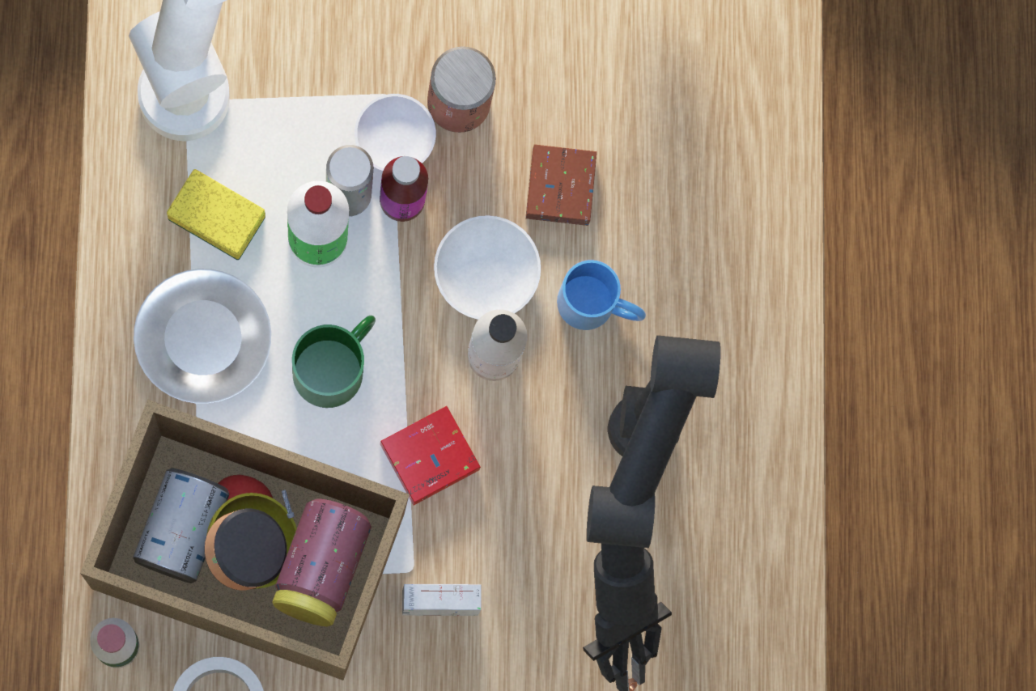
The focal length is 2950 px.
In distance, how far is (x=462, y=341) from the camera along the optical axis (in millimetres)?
3384

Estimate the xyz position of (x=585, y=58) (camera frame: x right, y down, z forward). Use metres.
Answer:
(0.079, -0.336, 3.456)

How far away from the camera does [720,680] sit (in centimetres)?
333.3

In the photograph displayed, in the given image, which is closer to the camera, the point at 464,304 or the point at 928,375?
the point at 464,304

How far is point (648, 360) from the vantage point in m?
3.395

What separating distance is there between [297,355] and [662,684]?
55.5 cm

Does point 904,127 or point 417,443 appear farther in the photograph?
point 904,127

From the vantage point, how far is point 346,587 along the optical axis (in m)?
3.152

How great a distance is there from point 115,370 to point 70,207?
72.1cm

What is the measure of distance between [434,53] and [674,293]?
15.64 inches

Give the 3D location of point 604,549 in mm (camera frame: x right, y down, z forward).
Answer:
(89, 210, 3026)

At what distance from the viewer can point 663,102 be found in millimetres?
3452

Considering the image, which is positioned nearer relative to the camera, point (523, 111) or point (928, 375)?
point (523, 111)

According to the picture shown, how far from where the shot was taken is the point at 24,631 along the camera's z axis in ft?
12.835

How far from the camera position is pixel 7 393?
13.020 ft

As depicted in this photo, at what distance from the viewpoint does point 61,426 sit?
3.965 meters

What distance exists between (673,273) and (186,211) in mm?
566
